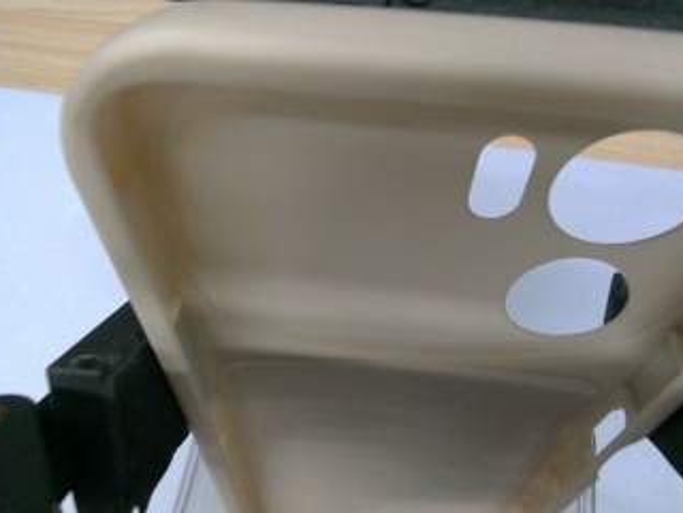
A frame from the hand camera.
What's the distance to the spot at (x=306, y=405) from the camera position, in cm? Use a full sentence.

The distance between the lens and the spot at (x=306, y=405) is 9 cm.

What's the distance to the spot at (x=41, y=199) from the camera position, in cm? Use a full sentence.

The distance between the lens and the spot at (x=41, y=199) is 24 cm.

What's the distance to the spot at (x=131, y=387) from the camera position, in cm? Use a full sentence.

The distance between the lens and the spot at (x=131, y=387) is 7 cm.

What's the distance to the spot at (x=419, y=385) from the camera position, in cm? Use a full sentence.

The distance between the lens and the spot at (x=419, y=385) is 8 cm.

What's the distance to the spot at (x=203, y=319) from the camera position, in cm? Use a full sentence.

The distance between the lens and the spot at (x=203, y=319) is 8 cm.

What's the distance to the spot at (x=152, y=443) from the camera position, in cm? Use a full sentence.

The distance between the lens and the spot at (x=152, y=443) is 7 cm.

